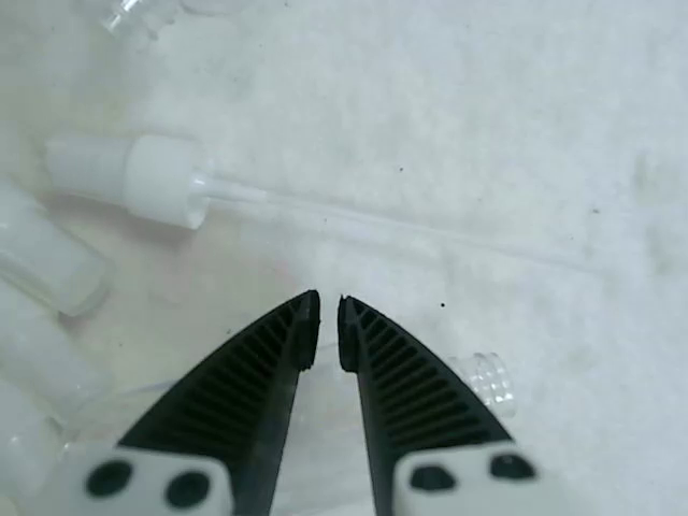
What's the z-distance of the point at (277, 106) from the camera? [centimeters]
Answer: 15.7 cm
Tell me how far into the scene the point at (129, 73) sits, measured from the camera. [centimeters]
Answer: 15.4 cm
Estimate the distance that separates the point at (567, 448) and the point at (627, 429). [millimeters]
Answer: 23 mm
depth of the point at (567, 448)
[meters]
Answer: 0.166 m
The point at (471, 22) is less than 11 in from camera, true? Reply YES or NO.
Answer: YES
